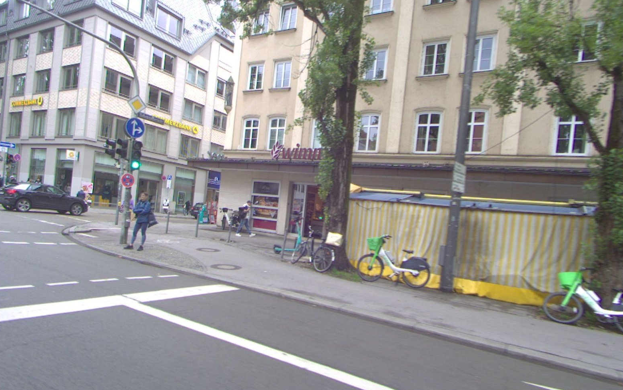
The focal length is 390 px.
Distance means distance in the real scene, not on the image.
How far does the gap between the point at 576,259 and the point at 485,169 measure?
20.0 feet

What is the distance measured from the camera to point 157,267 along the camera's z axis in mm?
9347

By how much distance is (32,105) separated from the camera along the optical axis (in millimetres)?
34264

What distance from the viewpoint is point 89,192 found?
3055 centimetres

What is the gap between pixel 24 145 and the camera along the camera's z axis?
3506cm

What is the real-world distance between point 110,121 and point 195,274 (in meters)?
31.9

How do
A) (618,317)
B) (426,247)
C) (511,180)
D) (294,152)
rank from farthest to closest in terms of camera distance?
(294,152) > (511,180) > (426,247) > (618,317)

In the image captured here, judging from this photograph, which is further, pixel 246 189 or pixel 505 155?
pixel 246 189

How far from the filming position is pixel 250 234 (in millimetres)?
18902

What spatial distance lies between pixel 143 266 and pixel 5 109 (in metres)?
38.5

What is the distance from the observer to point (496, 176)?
14.1 metres

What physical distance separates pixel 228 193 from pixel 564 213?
55.3 feet

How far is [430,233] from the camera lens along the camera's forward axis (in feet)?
33.4

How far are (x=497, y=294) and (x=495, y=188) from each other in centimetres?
737

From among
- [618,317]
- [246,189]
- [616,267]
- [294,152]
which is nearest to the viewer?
[618,317]

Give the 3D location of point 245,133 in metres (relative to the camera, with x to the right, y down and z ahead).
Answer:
(-3.71, -3.25, 22.21)

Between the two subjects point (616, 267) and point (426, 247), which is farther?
point (426, 247)

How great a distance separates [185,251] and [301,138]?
9746 millimetres

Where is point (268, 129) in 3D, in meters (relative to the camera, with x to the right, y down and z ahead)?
(-2.31, -3.34, 21.30)

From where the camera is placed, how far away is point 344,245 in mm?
10928

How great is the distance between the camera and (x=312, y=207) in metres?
22.4

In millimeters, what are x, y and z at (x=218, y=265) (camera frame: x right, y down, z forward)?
(-2376, 1731, 9920)

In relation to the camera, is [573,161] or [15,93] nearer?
[573,161]
